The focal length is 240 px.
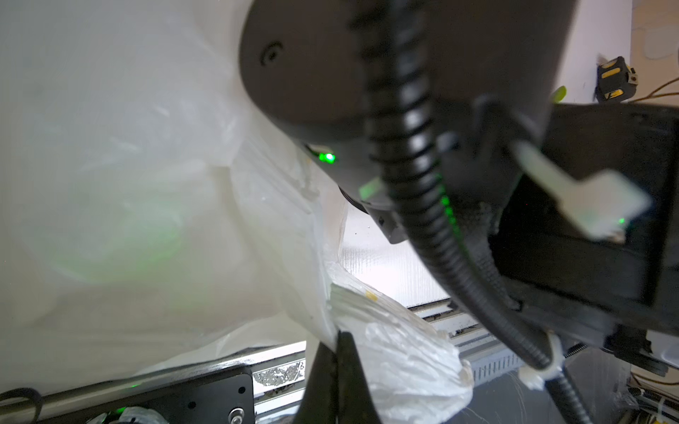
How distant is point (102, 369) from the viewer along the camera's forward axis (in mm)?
191

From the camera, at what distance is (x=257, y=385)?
0.765 feet

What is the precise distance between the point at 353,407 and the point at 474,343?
0.368m

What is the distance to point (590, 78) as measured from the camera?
1.410ft

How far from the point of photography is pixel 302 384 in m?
0.251

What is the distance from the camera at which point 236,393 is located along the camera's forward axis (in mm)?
219

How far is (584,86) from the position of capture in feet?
1.393

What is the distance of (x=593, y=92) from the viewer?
0.436m

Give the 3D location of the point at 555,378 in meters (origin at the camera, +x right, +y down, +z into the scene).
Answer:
(0.080, 0.058, 0.087)

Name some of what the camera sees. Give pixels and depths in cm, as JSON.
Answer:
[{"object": "black-and-yellow tape measure", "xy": [615, 78], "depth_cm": 41.8}]

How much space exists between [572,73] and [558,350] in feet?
1.753

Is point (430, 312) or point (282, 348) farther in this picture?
point (430, 312)

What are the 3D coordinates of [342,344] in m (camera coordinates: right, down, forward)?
(0.002, 0.044, 0.084)

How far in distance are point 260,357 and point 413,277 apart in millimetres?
193

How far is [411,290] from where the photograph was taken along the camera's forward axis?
0.300 meters

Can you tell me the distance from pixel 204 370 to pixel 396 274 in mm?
218

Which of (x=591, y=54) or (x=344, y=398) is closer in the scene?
(x=344, y=398)

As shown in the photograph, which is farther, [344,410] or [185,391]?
[185,391]
